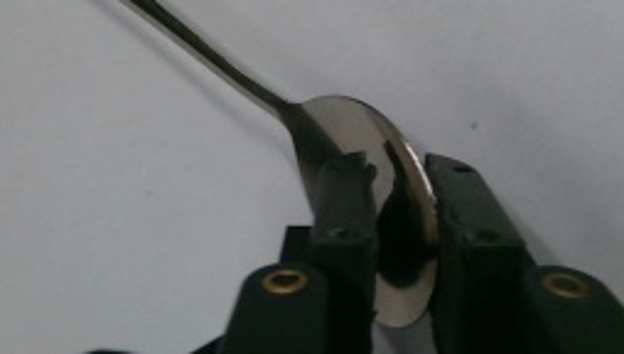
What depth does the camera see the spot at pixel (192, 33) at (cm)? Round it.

About 14 cm.

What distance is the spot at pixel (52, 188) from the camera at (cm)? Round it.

About 13 cm.

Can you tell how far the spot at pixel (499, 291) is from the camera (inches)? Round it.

About 3 in.

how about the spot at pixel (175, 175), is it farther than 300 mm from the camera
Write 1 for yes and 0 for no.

0

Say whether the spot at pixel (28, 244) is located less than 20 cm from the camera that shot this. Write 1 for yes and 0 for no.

1

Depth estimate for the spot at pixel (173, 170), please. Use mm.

About 129 mm.

